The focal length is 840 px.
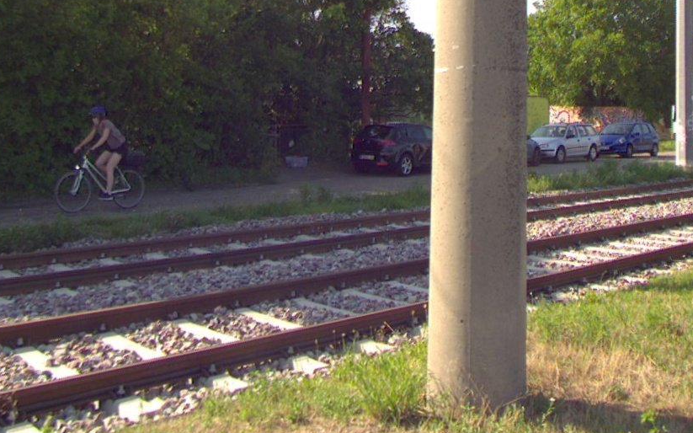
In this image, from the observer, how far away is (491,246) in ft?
36.3

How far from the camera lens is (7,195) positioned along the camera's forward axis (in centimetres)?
1647

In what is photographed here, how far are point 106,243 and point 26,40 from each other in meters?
6.89

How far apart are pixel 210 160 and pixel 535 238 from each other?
11.8m

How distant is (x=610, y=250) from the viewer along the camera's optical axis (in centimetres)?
1096

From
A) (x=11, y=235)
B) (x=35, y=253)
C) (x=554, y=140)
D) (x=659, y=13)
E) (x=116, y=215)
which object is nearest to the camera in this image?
(x=35, y=253)

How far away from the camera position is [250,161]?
22383mm

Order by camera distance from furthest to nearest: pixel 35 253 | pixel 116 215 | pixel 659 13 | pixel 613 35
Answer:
pixel 659 13, pixel 613 35, pixel 116 215, pixel 35 253

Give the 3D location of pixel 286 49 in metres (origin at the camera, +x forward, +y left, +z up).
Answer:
(22.02, 1.61, 4.30)

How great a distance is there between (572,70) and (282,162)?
46563 mm

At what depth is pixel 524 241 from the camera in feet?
34.7

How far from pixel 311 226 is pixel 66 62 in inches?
267

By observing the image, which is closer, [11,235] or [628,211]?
[11,235]

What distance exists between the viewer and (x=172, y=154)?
64.7 feet

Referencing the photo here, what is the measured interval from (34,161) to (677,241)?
1219 centimetres

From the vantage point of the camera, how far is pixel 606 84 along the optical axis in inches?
2496

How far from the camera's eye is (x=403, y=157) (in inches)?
913

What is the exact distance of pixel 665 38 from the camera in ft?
195

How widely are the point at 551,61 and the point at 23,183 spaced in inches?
1858

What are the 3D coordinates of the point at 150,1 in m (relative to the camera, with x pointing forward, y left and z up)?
(16.63, 4.04, 4.23)

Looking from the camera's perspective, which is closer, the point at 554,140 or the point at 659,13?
the point at 554,140

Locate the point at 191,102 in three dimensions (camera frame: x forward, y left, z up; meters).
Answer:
(20.67, 3.90, 2.76)

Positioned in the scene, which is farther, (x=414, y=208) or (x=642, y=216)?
(x=414, y=208)
